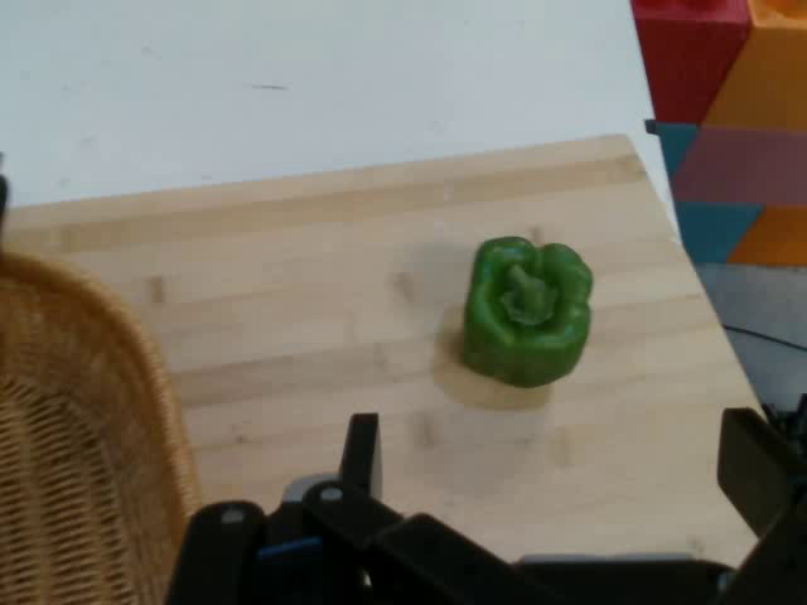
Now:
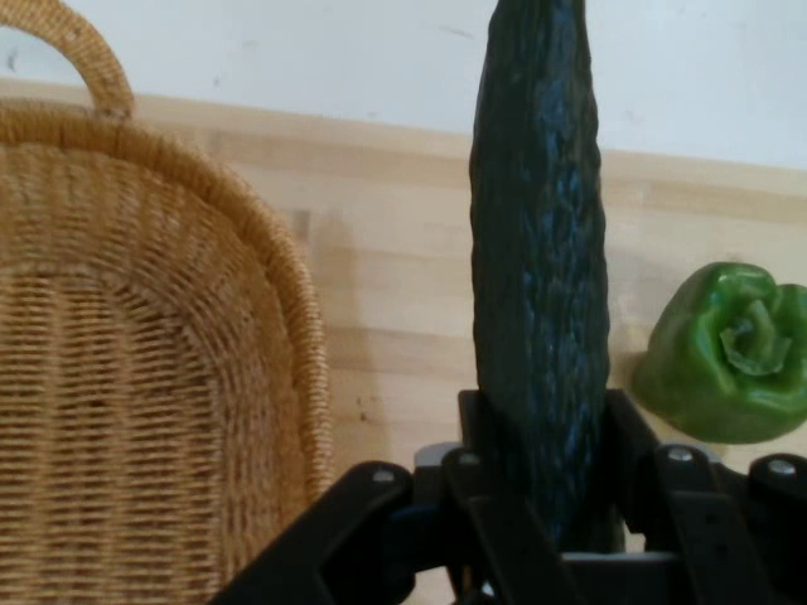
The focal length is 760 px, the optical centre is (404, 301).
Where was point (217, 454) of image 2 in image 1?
[117, 500]
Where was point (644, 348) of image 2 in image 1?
[461, 323]
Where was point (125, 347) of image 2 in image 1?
[21, 431]
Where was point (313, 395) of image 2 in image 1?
[165, 431]
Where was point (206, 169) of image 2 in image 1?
[47, 268]
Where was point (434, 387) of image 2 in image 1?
[295, 398]
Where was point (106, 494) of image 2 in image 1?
[31, 555]
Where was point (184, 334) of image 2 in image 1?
[69, 408]
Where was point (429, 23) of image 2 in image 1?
[242, 85]
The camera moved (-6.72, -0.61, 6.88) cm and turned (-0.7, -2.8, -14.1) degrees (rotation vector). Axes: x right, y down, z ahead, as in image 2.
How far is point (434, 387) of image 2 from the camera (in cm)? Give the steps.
In image 1: (295, 398)
Lens distortion: small
Corrected for the turn = (295, 398) rotated by (0.7, 2.8, 14.1) degrees = (313, 363)
Shift in x = 313 - 434 = -121 px
Pixels from centre = 313 - 404 = -91 px
Depth = (focal length × move right - pixels from centre × move ahead) / shift = (760 × (-6.72) - (-91) × 6.88) / (-121) = (-5107.2 - (-626.08)) / (-121) = -4481.12 / (-121) = 37.0 cm
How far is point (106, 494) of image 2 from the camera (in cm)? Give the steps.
In image 1: (31, 555)
Lens distortion: small
Corrected for the turn = (31, 555) rotated by (0.7, 2.8, 14.1) degrees = (29, 448)
Shift in x = 29 - 106 = -77 px
Pixels from centre = 29 - 404 = -375 px
Depth = (focal length × move right - pixels from centre × move ahead) / shift = (760 × (-6.72) - (-375) × 6.88) / (-77) = (-5107.2 - (-2580)) / (-77) = -2527.2 / (-77) = 32.8 cm
